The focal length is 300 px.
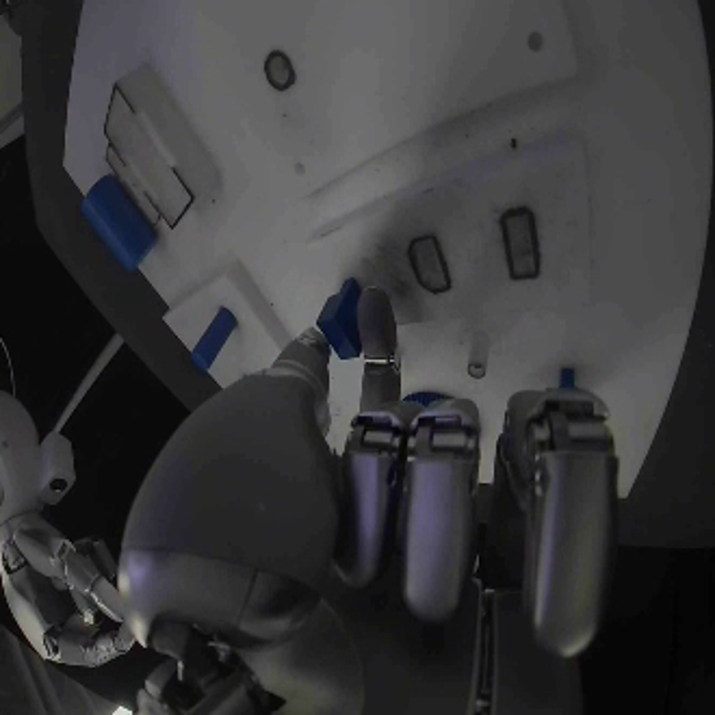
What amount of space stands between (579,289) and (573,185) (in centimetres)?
3.3

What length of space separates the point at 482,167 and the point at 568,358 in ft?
0.284

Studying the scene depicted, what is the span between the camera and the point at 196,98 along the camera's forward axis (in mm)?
111

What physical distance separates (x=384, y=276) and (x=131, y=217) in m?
0.189

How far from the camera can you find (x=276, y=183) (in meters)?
0.132

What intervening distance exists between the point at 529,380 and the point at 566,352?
0.026m

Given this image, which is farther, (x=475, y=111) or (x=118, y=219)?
(x=118, y=219)

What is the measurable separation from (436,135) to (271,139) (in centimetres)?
6.5

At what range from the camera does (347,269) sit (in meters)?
0.139

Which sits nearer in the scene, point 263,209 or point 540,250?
point 540,250

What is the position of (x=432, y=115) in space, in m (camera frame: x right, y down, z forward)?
(0.025, -0.062, 0.082)

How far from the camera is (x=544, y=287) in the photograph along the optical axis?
4.02 inches

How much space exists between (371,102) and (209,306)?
17.1cm

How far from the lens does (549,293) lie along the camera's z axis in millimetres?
103

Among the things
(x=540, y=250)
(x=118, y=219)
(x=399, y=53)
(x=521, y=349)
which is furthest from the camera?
(x=118, y=219)

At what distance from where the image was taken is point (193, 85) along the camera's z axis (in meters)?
0.106

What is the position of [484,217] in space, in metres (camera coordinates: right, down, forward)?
(0.046, -0.040, 0.097)

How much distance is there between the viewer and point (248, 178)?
0.443 ft

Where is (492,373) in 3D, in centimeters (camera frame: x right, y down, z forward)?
(7.5, 0.7, 15.5)

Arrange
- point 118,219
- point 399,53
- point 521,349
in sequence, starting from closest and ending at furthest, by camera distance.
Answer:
point 399,53 → point 521,349 → point 118,219

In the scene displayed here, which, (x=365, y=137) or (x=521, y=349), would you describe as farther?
(x=521, y=349)

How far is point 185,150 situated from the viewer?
12.1cm

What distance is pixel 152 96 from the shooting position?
4.10 inches
